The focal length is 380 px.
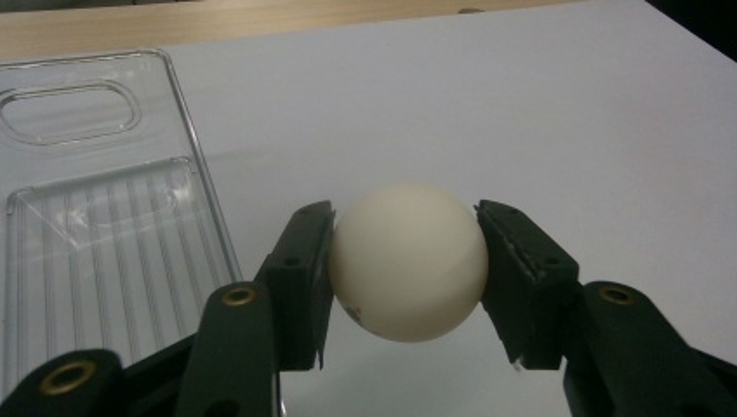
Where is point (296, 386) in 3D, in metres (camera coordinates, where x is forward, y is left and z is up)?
(0.169, 0.032, -0.081)

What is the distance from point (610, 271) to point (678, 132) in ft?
0.639

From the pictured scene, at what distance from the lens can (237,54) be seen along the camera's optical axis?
0.291 metres

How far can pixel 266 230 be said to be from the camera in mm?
212

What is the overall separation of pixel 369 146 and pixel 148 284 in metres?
0.156

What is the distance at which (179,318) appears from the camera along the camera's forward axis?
0.178 metres

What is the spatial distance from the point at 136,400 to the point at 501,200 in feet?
0.770

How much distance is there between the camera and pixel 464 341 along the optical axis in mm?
195

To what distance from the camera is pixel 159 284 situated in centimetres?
18.6

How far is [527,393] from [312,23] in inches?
14.05

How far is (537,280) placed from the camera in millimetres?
60

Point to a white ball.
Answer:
[407, 261]

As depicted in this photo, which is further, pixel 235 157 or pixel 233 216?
pixel 235 157

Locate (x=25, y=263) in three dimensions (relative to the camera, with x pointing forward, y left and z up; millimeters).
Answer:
(180, 165, -27)

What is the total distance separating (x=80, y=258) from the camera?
0.186 m

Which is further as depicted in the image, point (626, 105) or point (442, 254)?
point (626, 105)

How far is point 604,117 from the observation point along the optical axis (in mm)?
331

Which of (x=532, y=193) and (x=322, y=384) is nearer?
(x=322, y=384)
